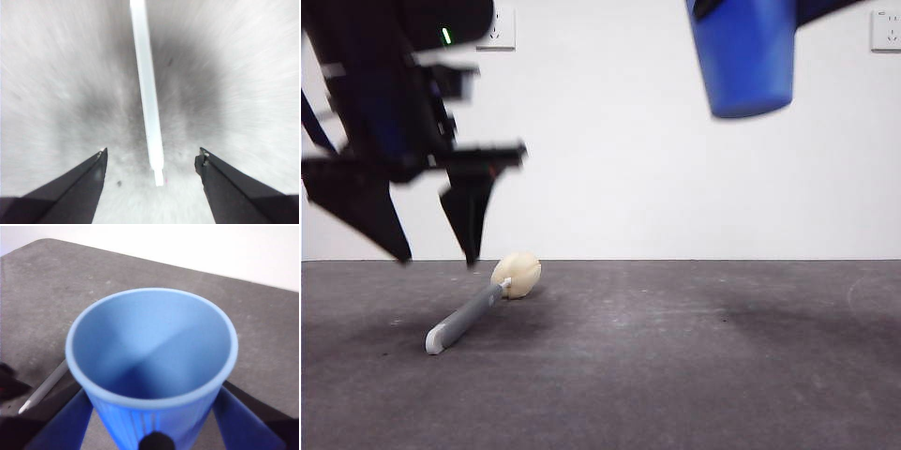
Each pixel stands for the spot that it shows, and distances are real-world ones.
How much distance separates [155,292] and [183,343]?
1.40 inches

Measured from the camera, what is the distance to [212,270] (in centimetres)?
71.5

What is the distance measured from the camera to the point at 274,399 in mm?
396

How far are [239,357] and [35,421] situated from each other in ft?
1.505

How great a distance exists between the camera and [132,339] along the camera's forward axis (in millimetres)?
133

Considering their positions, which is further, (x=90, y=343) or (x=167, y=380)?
(x=167, y=380)

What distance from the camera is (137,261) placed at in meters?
0.769

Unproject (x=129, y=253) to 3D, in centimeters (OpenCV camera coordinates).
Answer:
(-8.8, -31.3, 79.0)

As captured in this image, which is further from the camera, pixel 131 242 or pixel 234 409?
pixel 131 242

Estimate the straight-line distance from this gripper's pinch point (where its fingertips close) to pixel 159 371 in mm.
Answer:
16

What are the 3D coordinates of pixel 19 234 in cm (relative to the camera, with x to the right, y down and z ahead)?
(-57.5, -43.9, 89.9)

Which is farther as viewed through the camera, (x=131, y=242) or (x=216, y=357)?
(x=131, y=242)

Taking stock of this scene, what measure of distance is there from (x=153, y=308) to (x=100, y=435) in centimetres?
29.1

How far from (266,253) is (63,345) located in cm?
61.2

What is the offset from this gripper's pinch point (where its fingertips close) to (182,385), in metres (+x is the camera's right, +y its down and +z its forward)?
(0.020, 0.007, 0.010)

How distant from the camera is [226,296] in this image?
63.1 cm

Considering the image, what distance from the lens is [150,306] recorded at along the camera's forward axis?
123mm

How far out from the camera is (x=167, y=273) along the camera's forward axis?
719 millimetres

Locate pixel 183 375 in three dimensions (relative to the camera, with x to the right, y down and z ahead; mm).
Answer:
(20, 26, 141)

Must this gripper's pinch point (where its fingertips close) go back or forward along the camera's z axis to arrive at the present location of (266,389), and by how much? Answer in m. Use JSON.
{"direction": "forward", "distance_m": 0.278}

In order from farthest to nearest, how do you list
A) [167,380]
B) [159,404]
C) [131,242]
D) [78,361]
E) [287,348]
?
[131,242]
[287,348]
[167,380]
[78,361]
[159,404]

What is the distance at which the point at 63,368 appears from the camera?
0.418 meters

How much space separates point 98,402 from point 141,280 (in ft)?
2.075

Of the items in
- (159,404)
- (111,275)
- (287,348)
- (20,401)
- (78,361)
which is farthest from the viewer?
(111,275)

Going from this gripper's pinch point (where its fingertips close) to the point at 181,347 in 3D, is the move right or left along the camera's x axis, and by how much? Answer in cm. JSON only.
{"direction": "right", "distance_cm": 1.8}

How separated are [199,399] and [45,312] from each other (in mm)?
568

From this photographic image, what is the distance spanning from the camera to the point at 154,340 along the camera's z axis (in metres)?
0.137
